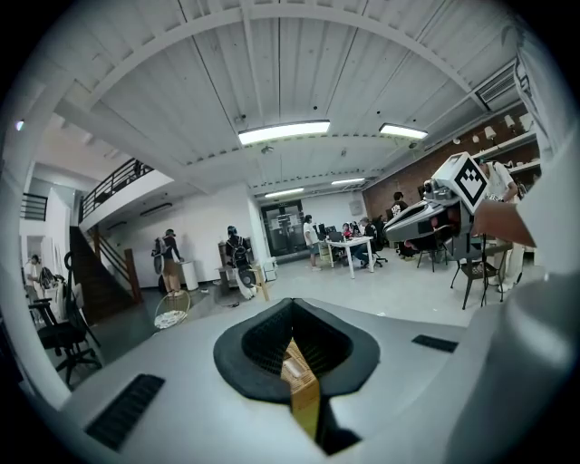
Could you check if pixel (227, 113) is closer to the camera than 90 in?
yep
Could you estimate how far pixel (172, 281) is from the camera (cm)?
277.0 cm
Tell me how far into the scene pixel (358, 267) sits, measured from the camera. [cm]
315.8 cm
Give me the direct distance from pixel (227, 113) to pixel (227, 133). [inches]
16.2 in
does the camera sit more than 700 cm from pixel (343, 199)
nope
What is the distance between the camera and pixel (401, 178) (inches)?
145.7 in
